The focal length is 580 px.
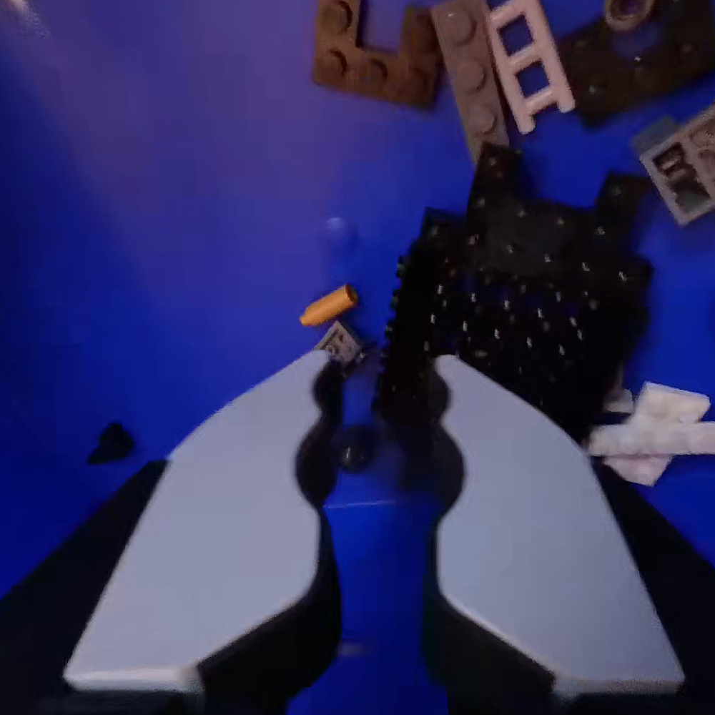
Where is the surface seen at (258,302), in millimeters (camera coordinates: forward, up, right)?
(157, 14, -26)

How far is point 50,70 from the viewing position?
0.445 ft

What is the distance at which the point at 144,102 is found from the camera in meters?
0.135

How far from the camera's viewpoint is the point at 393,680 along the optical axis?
14.2 cm

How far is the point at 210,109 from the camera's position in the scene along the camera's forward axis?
13.3 cm

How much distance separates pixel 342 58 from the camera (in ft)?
0.384

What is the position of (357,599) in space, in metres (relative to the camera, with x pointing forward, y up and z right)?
(0.165, -0.072, 0.000)

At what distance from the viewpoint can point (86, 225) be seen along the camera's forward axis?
0.155 metres

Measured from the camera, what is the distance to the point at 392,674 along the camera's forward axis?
144 mm

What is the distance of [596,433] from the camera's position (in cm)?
14.8

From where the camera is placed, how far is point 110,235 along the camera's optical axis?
0.155 meters
